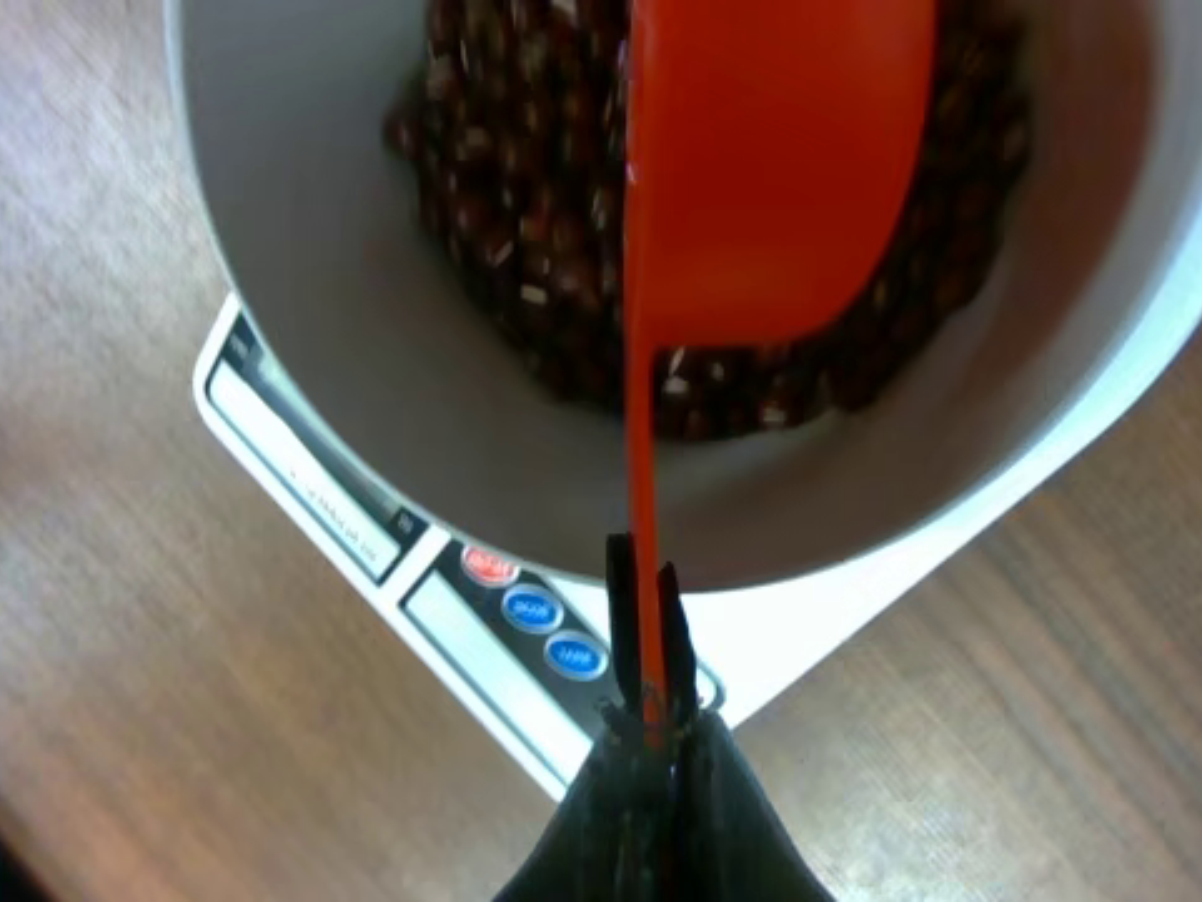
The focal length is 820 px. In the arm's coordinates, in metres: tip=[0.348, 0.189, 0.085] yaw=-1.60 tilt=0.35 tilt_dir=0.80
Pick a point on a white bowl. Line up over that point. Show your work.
White bowl: at (787, 524)
Where the gripper would land: (786, 526)
Offset right in the picture ≈ 0.008 m
Offset up in the picture ≈ 0.018 m
Picture right, in the arm's axes = (cos(yaw), sin(yaw)) = (cos(-1.60), sin(-1.60)) = (-0.029, -1.000)
Picture up, in the arm's axes = (-sin(yaw), cos(yaw)) = (1.000, -0.029)
Move = offset right × picture right + offset up × picture up = 0.008 × (-0.029, -1.000) + 0.018 × (1.000, -0.029) = (0.018, -0.009) m
Target = tip + move = (0.348, 0.189) + (0.018, -0.009) = (0.366, 0.180) m
Length of the move = √(0.018² + (-0.009)²) = 0.02012 m
Lined up already (within 0.02 m)? 0.02012 ≥ 0.02, so no
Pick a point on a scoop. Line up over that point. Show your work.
Scoop: at (775, 83)
Where the gripper would land: (786, 526)
Offset right in the picture ≈ 0.006 m
Offset up in the picture ≈ 0.077 m
Picture right, in the arm's axes = (cos(yaw), sin(yaw)) = (cos(-1.60), sin(-1.60)) = (-0.029, -1.000)
Picture up, in the arm's axes = (-sin(yaw), cos(yaw)) = (1.000, -0.029)
Move = offset right × picture right + offset up × picture up = 0.006 × (-0.029, -1.000) + 0.077 × (1.000, -0.029) = (0.077, -0.008) m
Target = tip + move = (0.348, 0.189) + (0.077, -0.008) = (0.425, 0.181) m
Length of the move = √(0.077² + (-0.008)²) = 0.077 m
Lined up already (within 0.02 m)? 0.077 ≥ 0.02, so no
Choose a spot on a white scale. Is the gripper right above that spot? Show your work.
White scale: at (502, 625)
Where the gripper would land: (786, 526)
Offset right in the picture ≈ -0.063 m
Offset up in the picture ≈ -0.025 m
Picture right, in the arm's axes = (cos(yaw), sin(yaw)) = (cos(-1.60), sin(-1.60)) = (-0.029, -1.000)
Picture up, in the arm's axes = (-sin(yaw), cos(yaw)) = (1.000, -0.029)
Move = offset right × picture right + offset up × picture up = -0.063 × (-0.029, -1.000) + (-0.025) × (1.000, -0.029) = (-0.023, 0.064) m
Target = tip + move = (0.348, 0.189) + (-0.023, 0.064) = (0.325, 0.253) m
Length of the move = √((-0.023)² + 0.064²) = 0.068 m
Lined up (within 0.02 m)? 0.068 ≥ 0.02, so no
